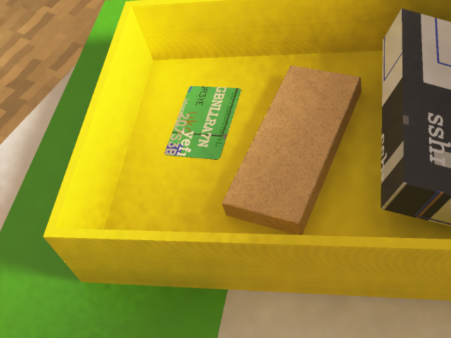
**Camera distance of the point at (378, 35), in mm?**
About 598mm

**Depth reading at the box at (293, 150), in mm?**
About 538mm

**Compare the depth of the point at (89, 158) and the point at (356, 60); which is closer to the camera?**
The point at (89, 158)

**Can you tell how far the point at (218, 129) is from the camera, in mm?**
About 595mm

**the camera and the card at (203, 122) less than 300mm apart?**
No

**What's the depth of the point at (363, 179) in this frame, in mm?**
About 532mm

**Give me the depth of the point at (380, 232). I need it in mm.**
About 500mm

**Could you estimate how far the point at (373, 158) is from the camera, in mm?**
About 542mm

